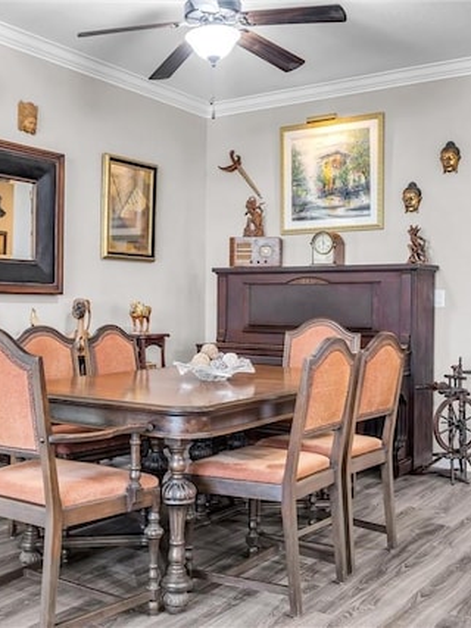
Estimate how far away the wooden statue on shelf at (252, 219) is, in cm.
597.7
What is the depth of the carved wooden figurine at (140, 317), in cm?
536.3
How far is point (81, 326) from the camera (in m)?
4.621
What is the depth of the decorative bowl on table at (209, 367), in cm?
343.2
